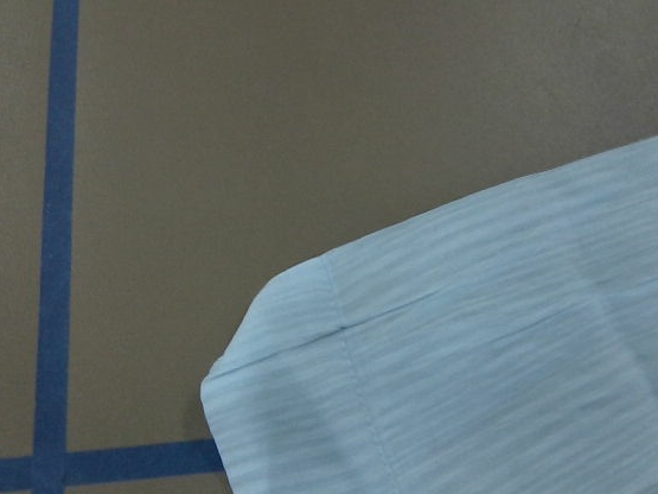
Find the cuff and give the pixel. (422, 413)
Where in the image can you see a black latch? black latch not visible
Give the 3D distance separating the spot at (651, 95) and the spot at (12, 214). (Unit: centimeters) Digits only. 23.8
